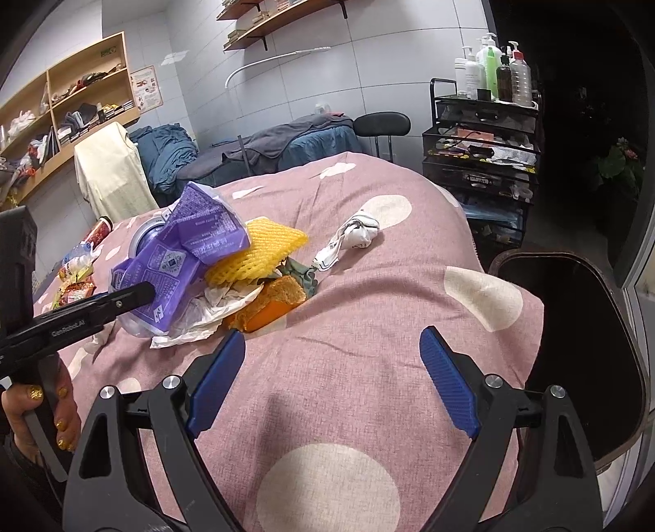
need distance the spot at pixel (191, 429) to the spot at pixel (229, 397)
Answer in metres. Around 0.092 meters
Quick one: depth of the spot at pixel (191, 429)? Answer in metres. Around 0.054 meters
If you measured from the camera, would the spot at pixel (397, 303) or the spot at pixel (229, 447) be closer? The spot at pixel (229, 447)
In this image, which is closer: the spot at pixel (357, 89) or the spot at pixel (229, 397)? The spot at pixel (229, 397)
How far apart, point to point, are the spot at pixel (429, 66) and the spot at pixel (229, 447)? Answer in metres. Around 1.412 meters
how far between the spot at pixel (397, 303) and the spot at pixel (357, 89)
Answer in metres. Around 1.438 meters
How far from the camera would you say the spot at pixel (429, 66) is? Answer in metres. Around 0.870 meters
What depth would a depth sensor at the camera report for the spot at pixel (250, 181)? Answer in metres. Around 0.556 meters
